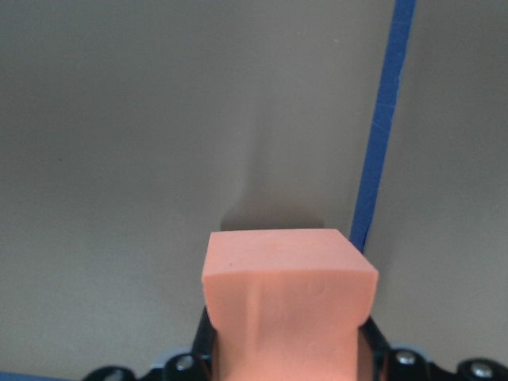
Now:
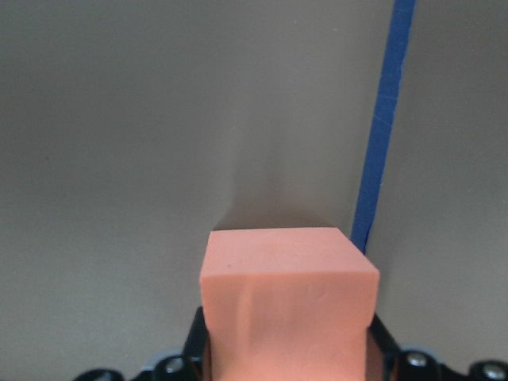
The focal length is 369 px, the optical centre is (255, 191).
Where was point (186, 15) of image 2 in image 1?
[195, 25]
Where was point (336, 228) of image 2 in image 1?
[336, 230]
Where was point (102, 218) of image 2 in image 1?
[112, 217]
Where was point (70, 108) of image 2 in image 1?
[83, 112]
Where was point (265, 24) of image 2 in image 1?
[270, 34]
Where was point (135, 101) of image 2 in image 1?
[145, 106]
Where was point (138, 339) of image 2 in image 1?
[144, 334]
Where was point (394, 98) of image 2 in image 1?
[392, 106]
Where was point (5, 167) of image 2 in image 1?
[20, 168]
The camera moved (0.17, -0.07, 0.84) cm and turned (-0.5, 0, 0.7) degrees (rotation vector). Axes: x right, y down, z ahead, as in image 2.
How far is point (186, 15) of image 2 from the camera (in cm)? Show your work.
Match in image 1: (195, 25)
Lens distortion: small
With the camera's turn undone = (195, 25) rotated by (0.5, 0, -0.7) degrees = (193, 22)
Shift in x = 193 − 186 = 7 px, too small to triangulate
Estimated depth ≈ 16.5 cm
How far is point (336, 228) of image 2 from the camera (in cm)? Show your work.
Match in image 1: (336, 230)
Lens distortion: small
With the camera's turn undone = (336, 230) rotated by (0.5, 0, -0.7) degrees = (336, 226)
Shift in y = 226 − 228 = -2 px, too small to triangulate
Estimated depth ≈ 18.2 cm
